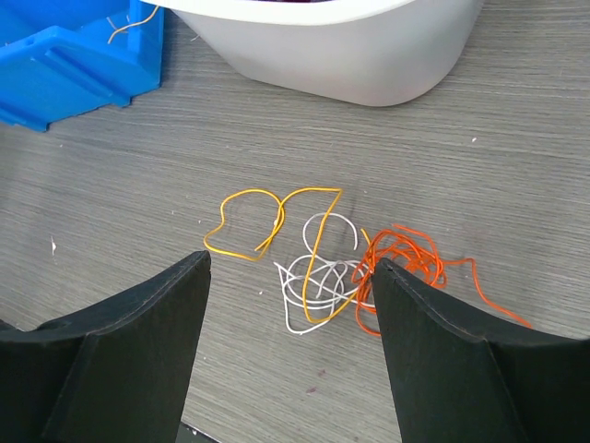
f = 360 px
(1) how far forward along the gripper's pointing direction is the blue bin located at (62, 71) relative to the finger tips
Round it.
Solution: 25 cm
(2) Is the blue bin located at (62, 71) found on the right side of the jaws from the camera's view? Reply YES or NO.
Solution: NO
